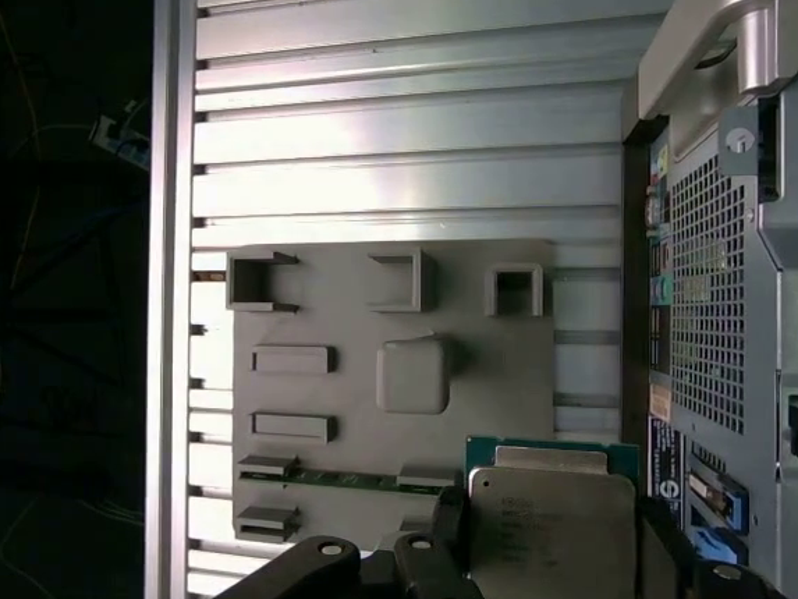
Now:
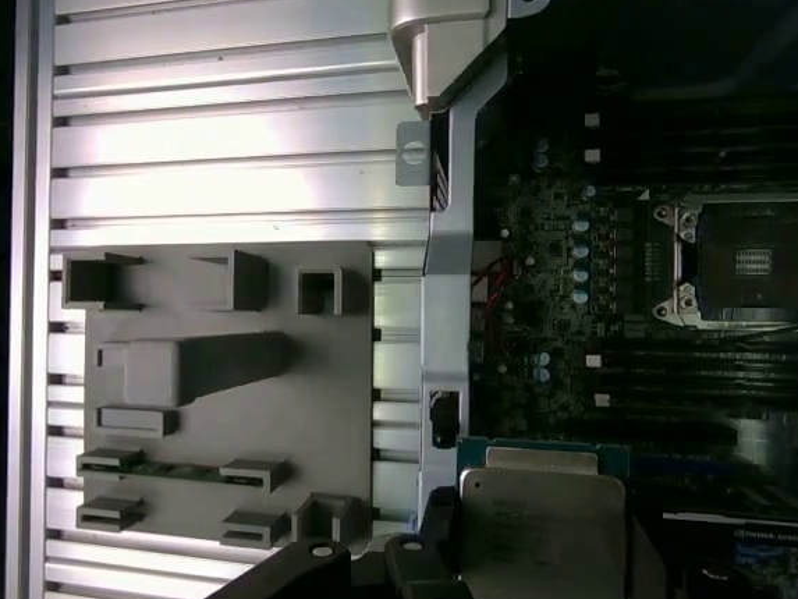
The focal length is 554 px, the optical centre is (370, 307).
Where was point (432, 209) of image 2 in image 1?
[760, 200]
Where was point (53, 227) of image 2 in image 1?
[194, 226]
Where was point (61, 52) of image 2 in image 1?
[202, 45]
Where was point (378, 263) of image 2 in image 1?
[559, 262]
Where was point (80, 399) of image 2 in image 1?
[223, 404]
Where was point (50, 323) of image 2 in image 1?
[191, 326]
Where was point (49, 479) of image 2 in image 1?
[190, 488]
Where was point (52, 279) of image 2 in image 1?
[193, 279]
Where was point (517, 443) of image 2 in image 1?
on the gripper
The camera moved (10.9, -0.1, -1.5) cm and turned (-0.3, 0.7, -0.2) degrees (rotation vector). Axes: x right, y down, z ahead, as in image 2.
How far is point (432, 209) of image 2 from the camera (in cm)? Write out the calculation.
In image 1: (760, 200)
Lens distortion: small
Without the rotation = (760, 200) rotated by (0.3, -0.7, 0.2) degrees = (751, 199)
Shift in x = 751 − 432 = 319 px
Pixels from centre = 751 − 370 = 381 px
Depth = (focal length × move right − pixels from centre × move ahead) ÷ shift = (554 × 10.9 − 381 × (-1.5)) ÷ 319 = (6038.6 − (-571.5)) ÷ 319 = 6610.1 ÷ 319 = 20.7 cm
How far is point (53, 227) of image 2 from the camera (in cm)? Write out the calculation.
In image 1: (194, 226)
Lens distortion: small
Without the rotation = (194, 226) rotated by (0.3, -0.7, 0.2) degrees = (187, 222)
Shift in x = 187 − 53 = 134 px
Pixels from centre = 187 − 370 = -183 px
Depth = (focal length × move right − pixels from centre × move ahead) ÷ shift = (554 × 10.9 − (-183) × (-1.5)) ÷ 134 = (6038.6 − 274.5) ÷ 134 = 5764.1 ÷ 134 = 43.0 cm
